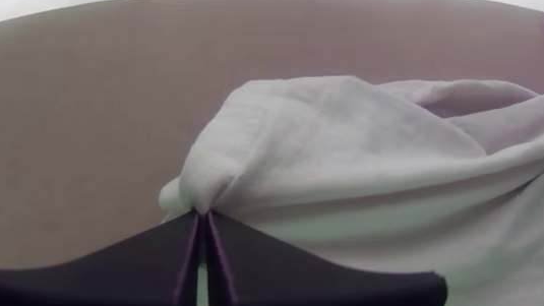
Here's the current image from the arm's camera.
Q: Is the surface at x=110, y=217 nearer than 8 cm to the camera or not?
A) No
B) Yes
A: A) No
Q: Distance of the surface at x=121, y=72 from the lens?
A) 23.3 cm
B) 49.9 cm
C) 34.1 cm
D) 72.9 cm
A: A) 23.3 cm
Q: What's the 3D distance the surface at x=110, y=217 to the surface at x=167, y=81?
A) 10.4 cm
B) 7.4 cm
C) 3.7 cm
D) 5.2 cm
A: A) 10.4 cm
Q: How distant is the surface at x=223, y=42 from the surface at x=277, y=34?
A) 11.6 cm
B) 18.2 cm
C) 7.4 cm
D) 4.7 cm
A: D) 4.7 cm
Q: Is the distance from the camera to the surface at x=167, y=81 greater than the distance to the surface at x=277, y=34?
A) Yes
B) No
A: B) No
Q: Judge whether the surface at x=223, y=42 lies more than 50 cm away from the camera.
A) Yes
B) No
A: B) No
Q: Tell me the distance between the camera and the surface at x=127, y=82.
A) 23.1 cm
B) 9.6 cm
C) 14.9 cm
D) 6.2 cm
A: A) 23.1 cm
